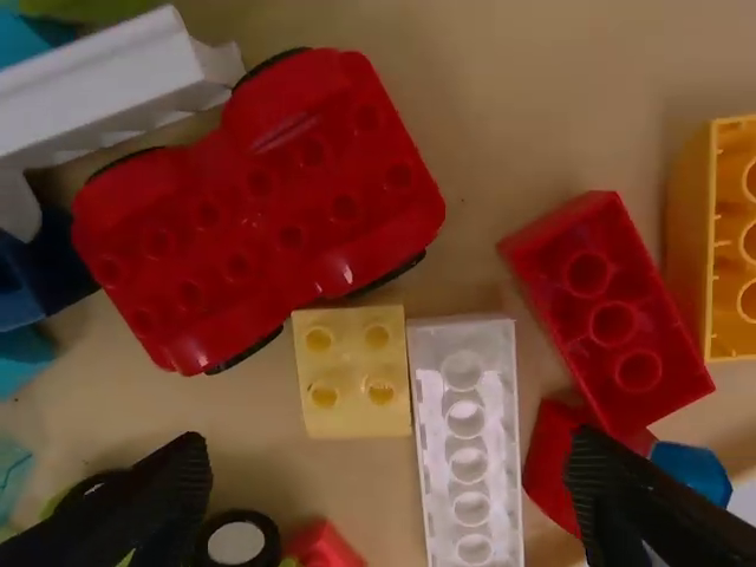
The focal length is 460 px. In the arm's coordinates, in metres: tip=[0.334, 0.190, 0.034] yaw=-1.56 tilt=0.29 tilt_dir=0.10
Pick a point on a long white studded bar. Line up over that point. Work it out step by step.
Long white studded bar: pixel (467, 437)
Spot straight below the gripper: (394, 386)
Offset right in the image ~ 0.022 m
Offset up in the image ~ -0.019 m
Image right, in the arm's axes = (cos(yaw), sin(yaw)) = (cos(-1.56), sin(-1.56)) = (0.011, -1.000)
Image up, in the arm's axes = (-sin(yaw), cos(yaw)) = (1.000, 0.011)
Move = offset right * image right + offset up * image up = 0.022 * (0.011, -1.000) + (-0.019) * (1.000, 0.011) = (-0.019, -0.022) m
New position = tip + move = (0.334, 0.190) + (-0.019, -0.022) = (0.315, 0.168) m
Distance to move = sqrt((-0.019)**2 + (-0.022)**2) = 0.029 m
Lined up to begin with (within 0.02 m)? 0.029 >= 0.02, so no
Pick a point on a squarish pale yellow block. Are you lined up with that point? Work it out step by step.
Squarish pale yellow block: pixel (353, 372)
Spot straight below the gripper: (394, 386)
Offset right in the image ~ -0.012 m
Offset up in the image ~ 0.003 m
Image right, in the arm's axes = (cos(yaw), sin(yaw)) = (cos(-1.56), sin(-1.56)) = (0.011, -1.000)
Image up, in the arm's axes = (-sin(yaw), cos(yaw)) = (1.000, 0.011)
Move = offset right * image right + offset up * image up = -0.012 * (0.011, -1.000) + 0.003 * (1.000, 0.011) = (0.003, 0.012) m
New position = tip + move = (0.334, 0.190) + (0.003, 0.012) = (0.337, 0.202) m
Distance to move = sqrt(0.003**2 + 0.012**2) = 0.012 m
Lined up (within 0.02 m)? 0.012 < 0.02, so yes
